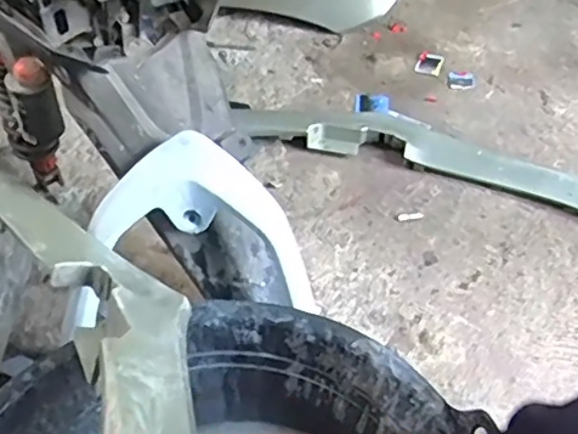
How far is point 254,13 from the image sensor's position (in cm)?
138.3

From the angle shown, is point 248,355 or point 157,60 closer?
point 248,355

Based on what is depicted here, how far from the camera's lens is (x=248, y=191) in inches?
30.90

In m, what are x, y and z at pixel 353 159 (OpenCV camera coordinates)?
(0.109, -0.095, 1.130)

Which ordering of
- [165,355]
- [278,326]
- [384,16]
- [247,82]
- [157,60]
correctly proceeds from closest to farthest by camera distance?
1. [165,355]
2. [278,326]
3. [157,60]
4. [247,82]
5. [384,16]

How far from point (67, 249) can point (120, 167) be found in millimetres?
129

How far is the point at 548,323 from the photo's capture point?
933 mm

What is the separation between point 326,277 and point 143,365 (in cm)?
51.4

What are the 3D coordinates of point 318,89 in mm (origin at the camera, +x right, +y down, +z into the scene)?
(56, -234, 1254)

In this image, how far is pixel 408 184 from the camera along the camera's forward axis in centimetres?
109.6

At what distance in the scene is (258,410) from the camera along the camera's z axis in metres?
0.713

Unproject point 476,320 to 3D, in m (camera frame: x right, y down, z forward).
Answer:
(0.261, 0.144, 0.936)

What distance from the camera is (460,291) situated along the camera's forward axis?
38.12 inches

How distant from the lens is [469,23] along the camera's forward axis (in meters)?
1.384

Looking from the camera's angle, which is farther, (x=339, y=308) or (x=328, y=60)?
(x=328, y=60)

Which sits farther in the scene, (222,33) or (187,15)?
(222,33)

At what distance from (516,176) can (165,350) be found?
29.33 inches

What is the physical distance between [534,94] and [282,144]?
484 millimetres

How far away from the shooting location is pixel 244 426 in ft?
2.372

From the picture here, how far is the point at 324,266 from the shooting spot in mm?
993

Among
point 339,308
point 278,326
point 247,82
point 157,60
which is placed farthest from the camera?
point 247,82

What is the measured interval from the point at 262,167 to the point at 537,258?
459 millimetres

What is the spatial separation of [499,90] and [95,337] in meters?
0.938
